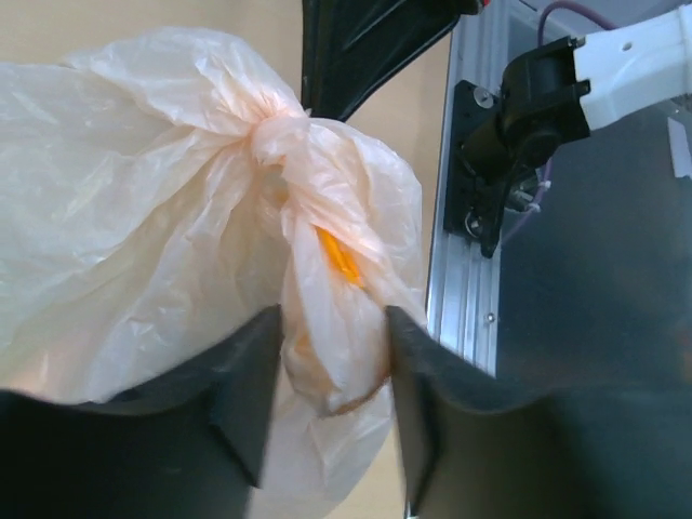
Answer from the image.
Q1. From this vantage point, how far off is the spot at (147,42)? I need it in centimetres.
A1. 16.4 centimetres

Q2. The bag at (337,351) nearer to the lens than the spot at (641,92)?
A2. Yes

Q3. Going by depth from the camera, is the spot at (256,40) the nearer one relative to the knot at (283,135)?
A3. No

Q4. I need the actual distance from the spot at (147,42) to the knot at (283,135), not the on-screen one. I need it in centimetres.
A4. 7.3 centimetres

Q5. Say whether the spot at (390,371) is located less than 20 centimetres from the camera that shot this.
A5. Yes

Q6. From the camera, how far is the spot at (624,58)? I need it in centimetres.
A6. 31.9 centimetres

